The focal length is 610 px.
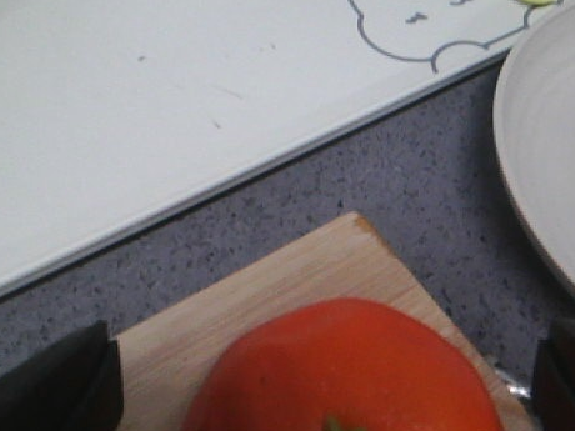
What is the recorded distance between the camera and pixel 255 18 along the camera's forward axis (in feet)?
0.908

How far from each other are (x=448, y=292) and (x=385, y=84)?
0.317 feet

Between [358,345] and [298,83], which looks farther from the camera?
[298,83]

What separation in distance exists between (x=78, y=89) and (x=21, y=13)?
5.4cm

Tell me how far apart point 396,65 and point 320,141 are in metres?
0.058

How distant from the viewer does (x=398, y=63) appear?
0.263 metres

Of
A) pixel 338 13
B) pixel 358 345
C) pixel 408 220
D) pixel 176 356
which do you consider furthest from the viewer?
pixel 338 13

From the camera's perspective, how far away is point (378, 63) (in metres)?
0.262

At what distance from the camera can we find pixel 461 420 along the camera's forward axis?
11.5cm

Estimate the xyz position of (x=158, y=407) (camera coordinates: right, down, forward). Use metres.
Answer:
(-0.035, 0.052, 0.169)

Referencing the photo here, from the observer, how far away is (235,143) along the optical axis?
0.773ft

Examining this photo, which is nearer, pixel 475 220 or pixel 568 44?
pixel 475 220

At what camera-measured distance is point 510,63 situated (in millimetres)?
229

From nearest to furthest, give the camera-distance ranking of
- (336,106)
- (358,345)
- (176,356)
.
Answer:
1. (358,345)
2. (176,356)
3. (336,106)

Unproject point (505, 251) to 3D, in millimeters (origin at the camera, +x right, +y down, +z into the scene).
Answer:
(77, 13, 213)

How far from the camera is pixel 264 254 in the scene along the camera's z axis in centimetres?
21.3

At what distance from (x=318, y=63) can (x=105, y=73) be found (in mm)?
87

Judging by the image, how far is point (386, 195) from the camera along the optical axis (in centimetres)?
22.7

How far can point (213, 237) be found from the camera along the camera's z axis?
0.706ft

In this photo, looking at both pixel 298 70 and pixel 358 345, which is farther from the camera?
pixel 298 70

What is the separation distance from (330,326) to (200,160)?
11.8 cm

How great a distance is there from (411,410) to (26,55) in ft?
0.720

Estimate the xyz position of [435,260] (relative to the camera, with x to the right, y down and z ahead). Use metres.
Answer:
(0.052, 0.016, 0.211)
